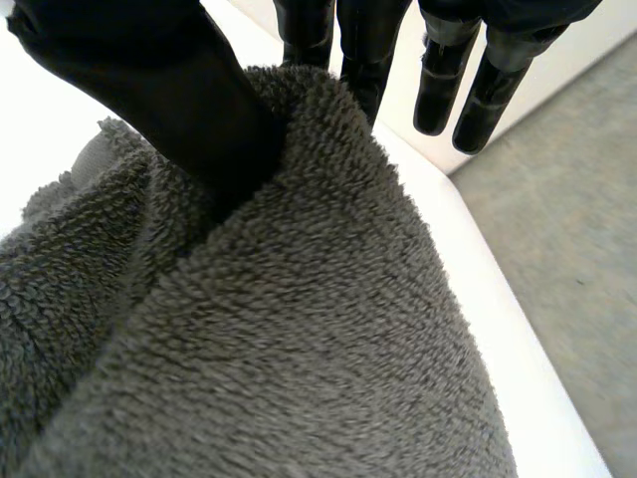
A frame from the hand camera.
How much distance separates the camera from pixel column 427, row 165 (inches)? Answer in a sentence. Pixel column 427, row 165 has a depth from the camera of 32.5in.
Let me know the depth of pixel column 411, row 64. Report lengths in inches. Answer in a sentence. Relative to the camera, pixel column 411, row 64 sits at a depth of 27.6in.
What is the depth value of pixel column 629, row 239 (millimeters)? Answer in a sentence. The camera is separated from pixel column 629, row 239 by 601mm.
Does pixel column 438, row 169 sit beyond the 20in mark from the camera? yes
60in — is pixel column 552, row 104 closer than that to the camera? yes
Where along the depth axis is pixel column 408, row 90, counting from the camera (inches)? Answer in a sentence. Along the camera's viewing axis, pixel column 408, row 90 is 28.8in out.
